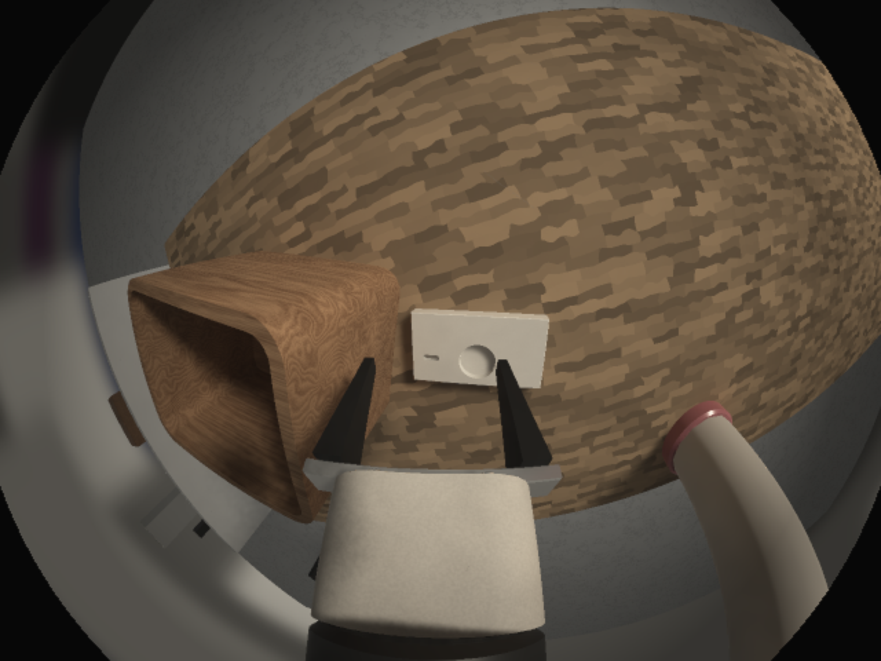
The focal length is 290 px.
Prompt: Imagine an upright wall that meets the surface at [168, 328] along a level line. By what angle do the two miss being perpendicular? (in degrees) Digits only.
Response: 90

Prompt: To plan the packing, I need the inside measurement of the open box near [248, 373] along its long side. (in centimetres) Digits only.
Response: 15.8

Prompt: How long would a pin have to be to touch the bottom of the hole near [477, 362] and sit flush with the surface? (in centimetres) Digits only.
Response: 0.6

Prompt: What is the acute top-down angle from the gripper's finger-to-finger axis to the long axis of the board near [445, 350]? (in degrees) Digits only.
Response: 1

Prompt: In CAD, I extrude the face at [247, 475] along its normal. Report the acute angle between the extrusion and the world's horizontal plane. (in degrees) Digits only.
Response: 0

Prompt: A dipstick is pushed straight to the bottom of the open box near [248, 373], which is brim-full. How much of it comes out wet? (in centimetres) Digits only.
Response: 13.4

